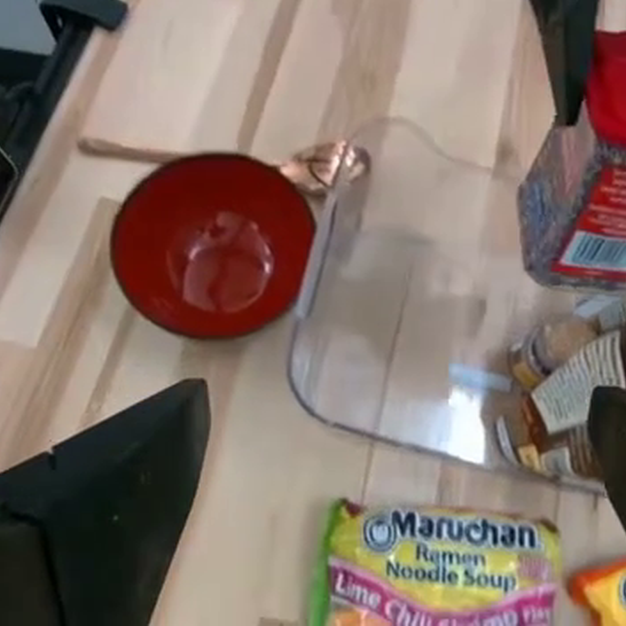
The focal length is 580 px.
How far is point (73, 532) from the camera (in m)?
0.064
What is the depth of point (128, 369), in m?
0.362
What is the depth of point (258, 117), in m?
0.430
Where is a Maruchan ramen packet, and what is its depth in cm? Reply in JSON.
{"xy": [442, 559], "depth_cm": 31.1}
